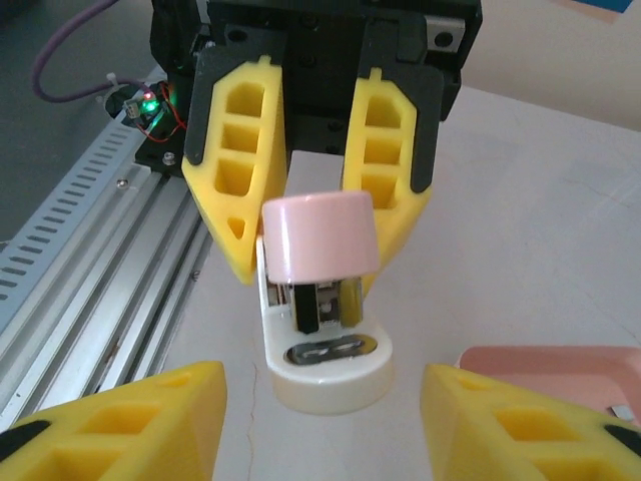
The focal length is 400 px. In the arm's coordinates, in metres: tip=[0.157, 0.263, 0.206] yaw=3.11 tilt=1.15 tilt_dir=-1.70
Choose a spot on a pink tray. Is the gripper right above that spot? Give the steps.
Pink tray: pixel (597, 378)
Where the gripper would land: (324, 381)
Gap right in the picture ≈ 0.279 m
Gap up in the picture ≈ 0.084 m
Picture right, in the arm's axes = (cos(yaw), sin(yaw)) = (cos(3.11), sin(3.11)) = (-1.000, 0.032)
Picture up, in the arm's axes = (-sin(yaw), cos(yaw)) = (-0.032, -1.000)
Move = gap right × picture right + gap up × picture up = 0.279 × (-1.000, 0.032) + 0.084 × (-0.032, -1.000) = (-0.282, -0.075) m
Target = tip + move = (0.157, 0.263) + (-0.282, -0.075) = (-0.125, 0.188) m
Distance to move = √((-0.282)² + (-0.075)²) = 0.292 m
Lined up (within 0.02 m)? 0.292 ≥ 0.02, so no
